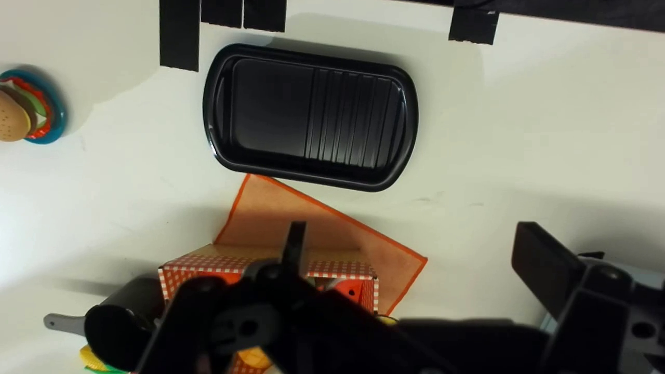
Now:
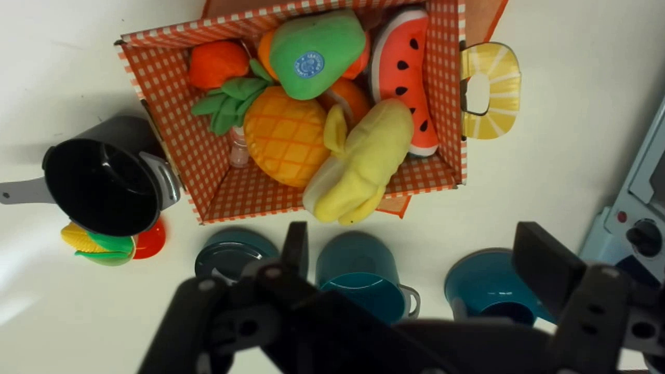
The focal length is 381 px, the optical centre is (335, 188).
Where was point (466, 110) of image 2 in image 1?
hidden
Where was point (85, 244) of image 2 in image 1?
[95, 363]
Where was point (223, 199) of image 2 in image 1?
hidden
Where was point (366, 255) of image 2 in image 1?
out of view
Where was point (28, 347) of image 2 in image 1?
out of view
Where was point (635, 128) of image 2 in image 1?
hidden
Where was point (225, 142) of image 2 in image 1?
hidden
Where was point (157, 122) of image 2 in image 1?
hidden
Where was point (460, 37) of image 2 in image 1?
[371, 307]
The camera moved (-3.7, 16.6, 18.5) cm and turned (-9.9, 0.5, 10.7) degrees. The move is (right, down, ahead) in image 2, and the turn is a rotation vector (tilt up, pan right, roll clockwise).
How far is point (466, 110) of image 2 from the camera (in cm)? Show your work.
In image 1: hidden, so can't triangulate
Estimated depth ≈ 31.8 cm
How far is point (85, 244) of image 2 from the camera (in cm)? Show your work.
In image 1: (95, 363)
Lens distortion: small
Without the rotation = (95, 363) rotated by (9.9, -0.5, -10.7) degrees = (136, 327)
Disparity in y = 327 − 244 = 83 px
Pixels from centre = 327 − 188 = 139 px
Depth = (focal length × move down − pixels from centre × move ahead) ÷ disparity = (381 × 16.6 − 139 × 18.5) ÷ 83 = (6324.6 − 2571.5) ÷ 83 = 3753.1 ÷ 83 = 45.2 cm
